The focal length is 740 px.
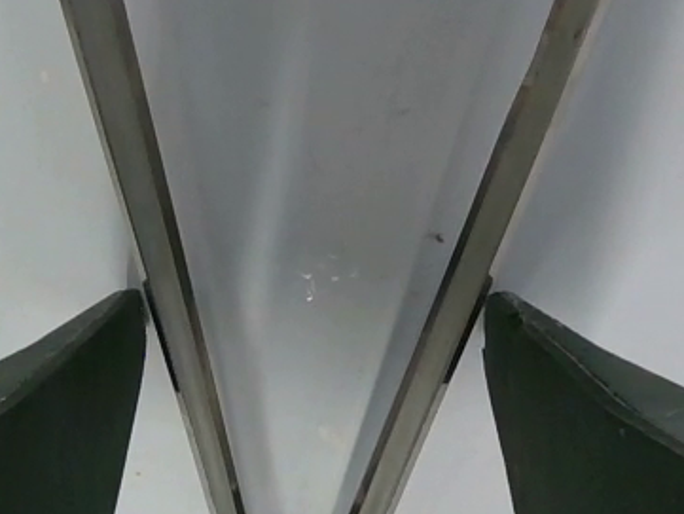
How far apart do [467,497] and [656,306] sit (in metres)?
0.064

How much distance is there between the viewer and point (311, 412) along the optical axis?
165 mm

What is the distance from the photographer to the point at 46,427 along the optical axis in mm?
96

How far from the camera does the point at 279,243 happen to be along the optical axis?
14.4 cm

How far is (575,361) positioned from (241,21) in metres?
0.075

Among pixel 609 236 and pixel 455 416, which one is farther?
pixel 455 416

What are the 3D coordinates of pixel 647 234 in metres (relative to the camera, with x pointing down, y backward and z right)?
(-0.004, -0.144, 0.059)

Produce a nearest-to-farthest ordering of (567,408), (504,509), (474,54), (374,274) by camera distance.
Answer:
1. (567,408)
2. (474,54)
3. (374,274)
4. (504,509)

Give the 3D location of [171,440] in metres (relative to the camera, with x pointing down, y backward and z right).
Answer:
(0.042, -0.169, -0.039)

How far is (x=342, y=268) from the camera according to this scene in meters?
0.147

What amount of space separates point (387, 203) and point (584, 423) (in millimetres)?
59

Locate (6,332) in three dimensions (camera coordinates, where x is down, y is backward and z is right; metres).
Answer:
(0.016, -0.153, -0.070)

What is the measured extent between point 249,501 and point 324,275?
0.065 m

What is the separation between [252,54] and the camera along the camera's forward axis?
0.125 meters

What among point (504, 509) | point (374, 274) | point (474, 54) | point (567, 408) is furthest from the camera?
point (504, 509)

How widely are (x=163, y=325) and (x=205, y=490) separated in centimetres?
4.8

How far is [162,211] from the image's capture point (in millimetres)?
139

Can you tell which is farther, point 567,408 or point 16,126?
point 16,126

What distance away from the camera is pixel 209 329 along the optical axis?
0.153m

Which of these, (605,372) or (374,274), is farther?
(374,274)

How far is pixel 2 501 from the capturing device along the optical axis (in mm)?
83

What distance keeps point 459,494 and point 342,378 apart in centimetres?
4.4

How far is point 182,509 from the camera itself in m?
0.180
